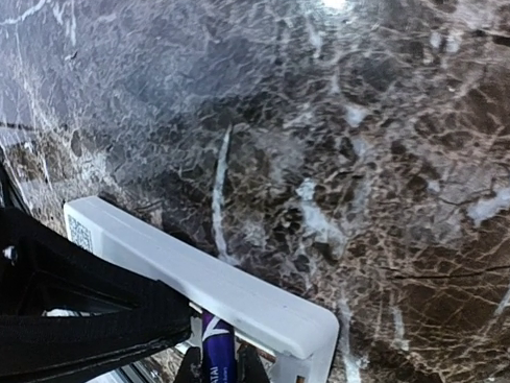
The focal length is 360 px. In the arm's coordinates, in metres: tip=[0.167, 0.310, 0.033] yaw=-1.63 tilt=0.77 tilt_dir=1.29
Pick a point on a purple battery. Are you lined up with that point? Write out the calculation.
Purple battery: at (219, 356)
Going straight down, the gripper lands at: (242, 344)
Error right in the image ≈ 0.005 m (as if seen from straight overhead; perspective puts the point's pixel left of the landing spot)
Error up in the image ≈ 0.009 m (as if seen from straight overhead; perspective puts the point's pixel below the landing spot)
Image right, in the arm's axes = (cos(yaw), sin(yaw)) = (cos(-1.63), sin(-1.63)) = (-0.059, -0.998)
Image up, in the arm's axes = (-sin(yaw), cos(yaw)) = (0.998, -0.059)
Move = error right * image right + error up * image up = 0.005 * (-0.059, -0.998) + 0.009 * (0.998, -0.059) = (0.009, -0.006) m
New position = tip + move = (0.167, 0.310) + (0.009, -0.006) = (0.176, 0.304) m
Distance to move = sqrt(0.009^2 + (-0.006)^2) = 0.011 m
Lined up (within 0.02 m)? 0.011 < 0.02, so yes
